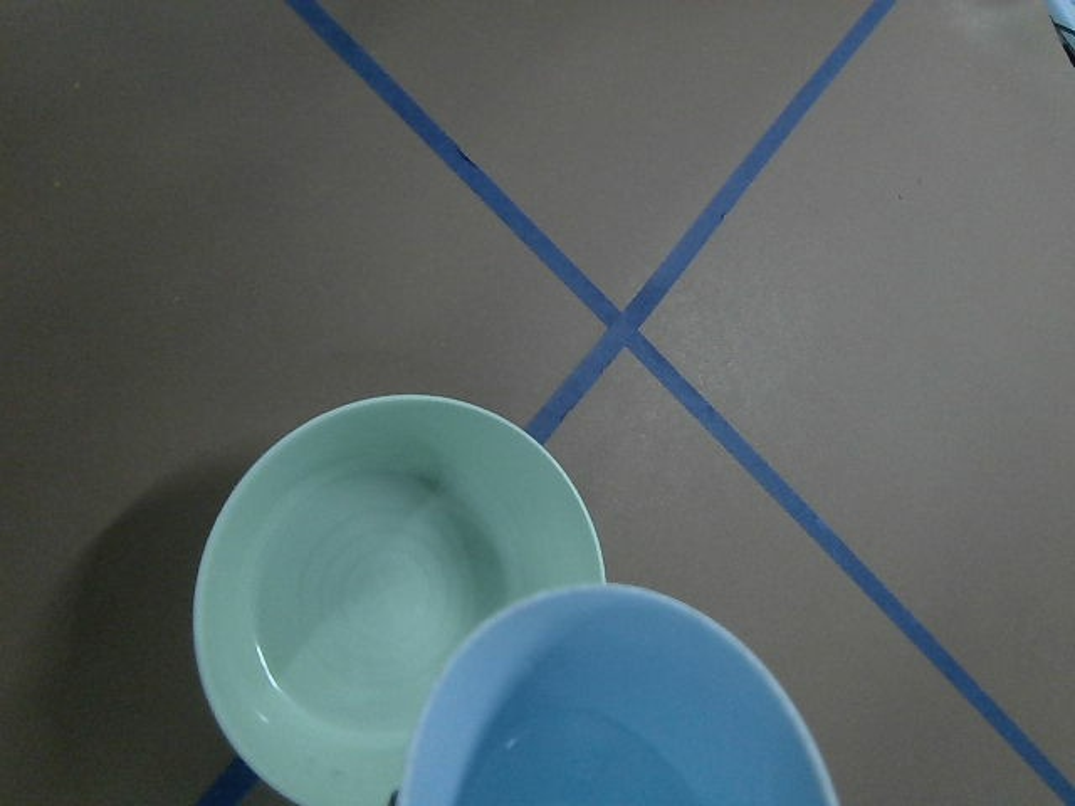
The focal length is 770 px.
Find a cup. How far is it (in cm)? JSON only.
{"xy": [405, 516], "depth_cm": 26.7}
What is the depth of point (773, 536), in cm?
33.1
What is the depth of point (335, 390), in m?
0.27
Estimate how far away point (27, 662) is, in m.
0.22
